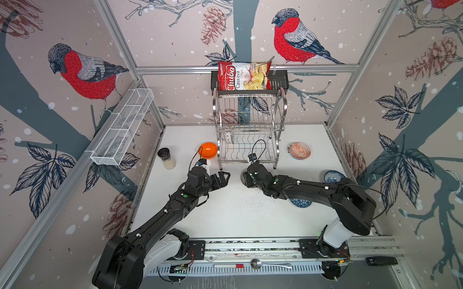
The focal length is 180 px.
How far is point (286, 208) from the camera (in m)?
0.862
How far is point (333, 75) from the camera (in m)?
1.025
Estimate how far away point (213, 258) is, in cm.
73.1
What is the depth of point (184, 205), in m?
0.579
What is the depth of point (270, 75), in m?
0.945
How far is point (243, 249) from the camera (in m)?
0.756
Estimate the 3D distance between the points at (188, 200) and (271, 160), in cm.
53.8
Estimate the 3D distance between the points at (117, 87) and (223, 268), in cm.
94.0
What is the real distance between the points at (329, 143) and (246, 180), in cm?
69.7
